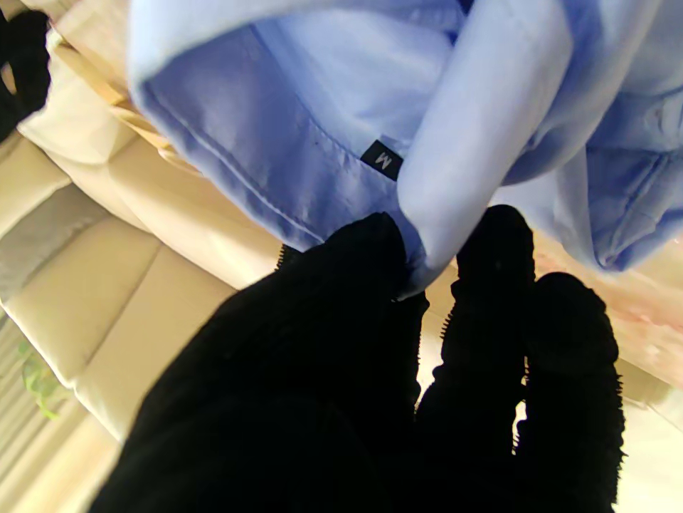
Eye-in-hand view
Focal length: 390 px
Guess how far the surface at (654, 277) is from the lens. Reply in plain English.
It's roughly 21 cm from the lens.
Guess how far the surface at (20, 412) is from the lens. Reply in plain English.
It's roughly 50 cm from the lens.
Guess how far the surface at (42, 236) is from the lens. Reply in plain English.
It's roughly 65 cm from the lens.
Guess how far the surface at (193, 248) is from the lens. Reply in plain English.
It's roughly 53 cm from the lens.
